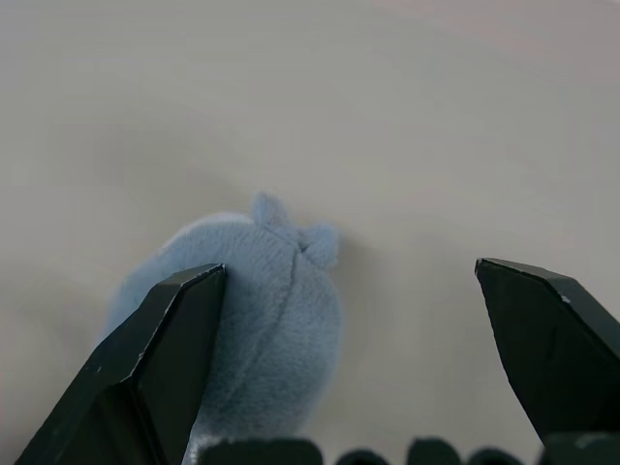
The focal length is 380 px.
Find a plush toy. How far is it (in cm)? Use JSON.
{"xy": [278, 336], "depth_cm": 9.2}
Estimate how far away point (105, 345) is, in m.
0.063
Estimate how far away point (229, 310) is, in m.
0.094
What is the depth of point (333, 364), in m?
0.103
